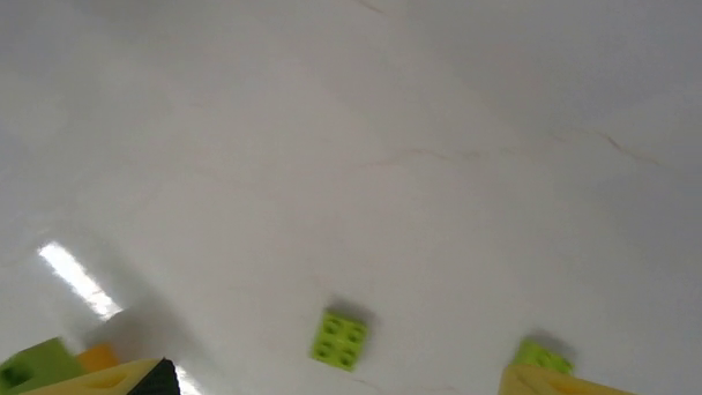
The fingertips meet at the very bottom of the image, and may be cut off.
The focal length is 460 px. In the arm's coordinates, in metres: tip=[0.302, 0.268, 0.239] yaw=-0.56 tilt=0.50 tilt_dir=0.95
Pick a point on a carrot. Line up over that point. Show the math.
Carrot: pixel (98, 357)
Going straight down, the gripper lands at: (323, 278)
Gap right in the picture ≈ -0.149 m
Gap up in the picture ≈ -0.052 m
Picture right, in the arm's axes = (cos(yaw), sin(yaw)) = (cos(-0.56), sin(-0.56)) = (0.847, -0.531)
Picture up, in the arm's axes = (-sin(yaw), cos(yaw)) = (0.531, 0.847)
Move = gap right × picture right + gap up × picture up = -0.149 × (0.847, -0.531) + (-0.052) × (0.531, 0.847) = (-0.154, 0.035) m
Target = tip + move = (0.302, 0.268) + (-0.154, 0.035) = (0.148, 0.303) m
Distance to move = √((-0.154)² + 0.035²) = 0.158 m
Lined up to begin with (within 0.02 m)? 0.158 ≥ 0.02, so no
